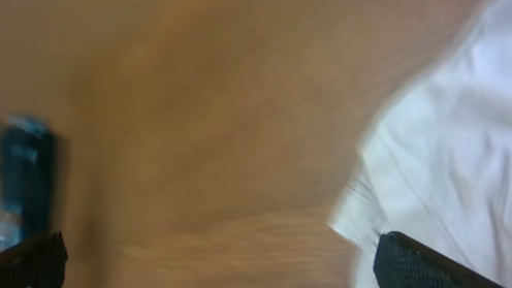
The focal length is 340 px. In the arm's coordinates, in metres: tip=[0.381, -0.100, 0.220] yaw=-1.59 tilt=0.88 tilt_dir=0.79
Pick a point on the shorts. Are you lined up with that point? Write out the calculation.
Shorts: at (471, 127)
Spot straight below the gripper: (410, 198)
Gap right in the picture ≈ 0.044 m
Gap up in the picture ≈ 0.055 m
Picture right, in the arm's axes = (cos(yaw), sin(yaw)) = (cos(-1.59), sin(-1.59)) = (-0.019, -1.000)
Picture up, in the arm's axes = (-sin(yaw), cos(yaw)) = (1.000, -0.019)
Move = gap right × picture right + gap up × picture up = 0.044 × (-0.019, -1.000) + 0.055 × (1.000, -0.019) = (0.054, -0.045) m
New position = tip + move = (0.381, -0.100) + (0.054, -0.045) = (0.435, -0.145) m
Length of the move = √(0.054² + (-0.045)²) = 0.070 m
Lined up (within 0.02 m)? 0.070 ≥ 0.02, so no
